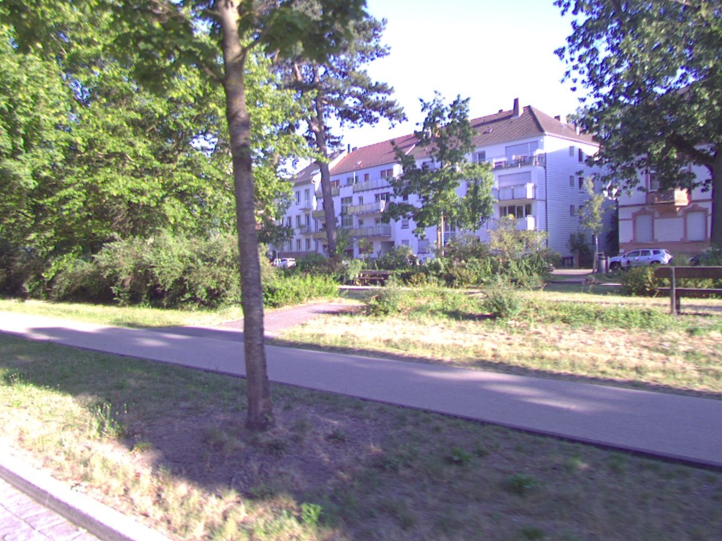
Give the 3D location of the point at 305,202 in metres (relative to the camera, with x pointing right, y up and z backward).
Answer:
(-7.72, 9.23, -78.48)

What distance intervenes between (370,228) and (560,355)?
6007 cm

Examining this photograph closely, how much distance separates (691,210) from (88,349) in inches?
1734

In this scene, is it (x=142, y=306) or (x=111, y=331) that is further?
(x=142, y=306)

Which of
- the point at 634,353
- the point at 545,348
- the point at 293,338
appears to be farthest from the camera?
the point at 293,338

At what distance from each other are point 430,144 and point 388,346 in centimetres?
3857

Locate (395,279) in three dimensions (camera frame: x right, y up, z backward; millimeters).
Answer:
(666, -176, -10988)

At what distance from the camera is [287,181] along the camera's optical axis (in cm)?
2153

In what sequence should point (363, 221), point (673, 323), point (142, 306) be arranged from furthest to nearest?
point (363, 221)
point (142, 306)
point (673, 323)

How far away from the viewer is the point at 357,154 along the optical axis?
77182 millimetres

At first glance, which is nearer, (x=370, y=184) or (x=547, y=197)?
(x=547, y=197)

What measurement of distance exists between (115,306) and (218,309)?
16.1 feet

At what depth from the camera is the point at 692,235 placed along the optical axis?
4214 centimetres

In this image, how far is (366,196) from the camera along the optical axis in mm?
67440

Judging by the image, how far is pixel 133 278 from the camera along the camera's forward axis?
50.7ft

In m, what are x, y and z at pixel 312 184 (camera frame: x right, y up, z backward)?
(-6.55, 11.30, -76.32)

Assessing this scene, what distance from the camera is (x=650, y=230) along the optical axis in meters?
44.0

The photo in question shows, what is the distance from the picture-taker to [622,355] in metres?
7.06

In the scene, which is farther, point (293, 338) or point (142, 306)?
point (142, 306)

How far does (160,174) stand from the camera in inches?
797

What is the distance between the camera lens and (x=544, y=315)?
9.63 metres

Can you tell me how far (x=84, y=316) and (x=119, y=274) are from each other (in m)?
1.40

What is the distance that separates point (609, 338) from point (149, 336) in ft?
25.9
